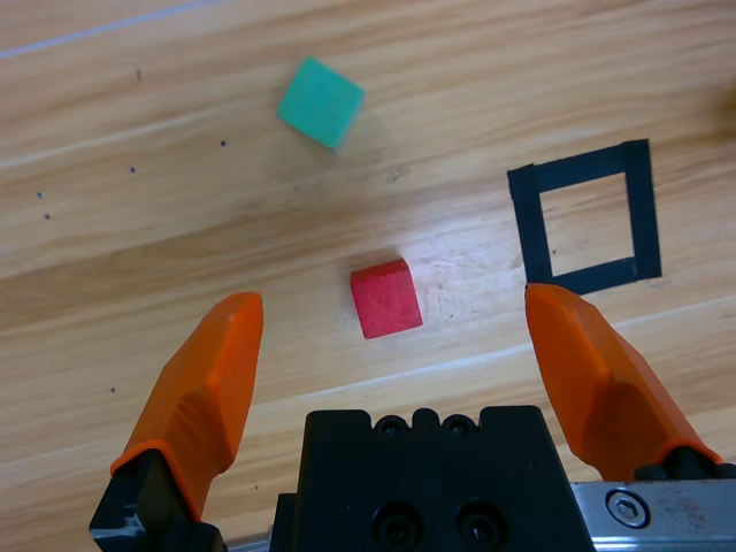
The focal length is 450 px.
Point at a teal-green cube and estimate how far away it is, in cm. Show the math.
Pixel: (320, 104)
Edge pixels: (290, 85), (354, 121)
Span in pixels = sqrt((354 - 290)**2 + (121 - 85)**2) = 73 px
Physical span ~ 4.3 cm
Distance = focal length * physical span / span in pixels = 450 * 4.3 / 73 = 26.5 cm
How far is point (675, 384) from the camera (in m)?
0.355
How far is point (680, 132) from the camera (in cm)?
31.7
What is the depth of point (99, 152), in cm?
31.4
